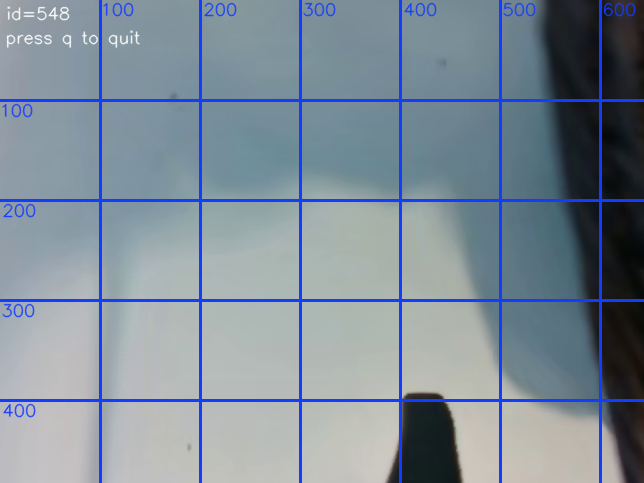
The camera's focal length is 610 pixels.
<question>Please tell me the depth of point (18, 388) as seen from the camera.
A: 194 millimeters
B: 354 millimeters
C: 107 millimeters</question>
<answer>A</answer>
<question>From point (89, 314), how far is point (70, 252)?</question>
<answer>20 millimeters</answer>
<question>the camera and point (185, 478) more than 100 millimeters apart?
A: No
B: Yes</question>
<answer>B</answer>
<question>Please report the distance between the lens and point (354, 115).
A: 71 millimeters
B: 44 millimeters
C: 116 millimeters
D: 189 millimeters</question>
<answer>D</answer>
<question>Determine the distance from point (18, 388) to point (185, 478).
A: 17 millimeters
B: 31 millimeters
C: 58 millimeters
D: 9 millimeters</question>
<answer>C</answer>
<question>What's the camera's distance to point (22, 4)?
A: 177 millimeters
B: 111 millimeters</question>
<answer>A</answer>
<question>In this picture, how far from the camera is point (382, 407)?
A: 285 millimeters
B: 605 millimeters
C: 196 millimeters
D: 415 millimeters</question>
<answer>C</answer>
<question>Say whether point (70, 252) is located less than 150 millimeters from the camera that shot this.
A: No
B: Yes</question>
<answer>A</answer>
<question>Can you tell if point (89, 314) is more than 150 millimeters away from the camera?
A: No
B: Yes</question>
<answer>B</answer>
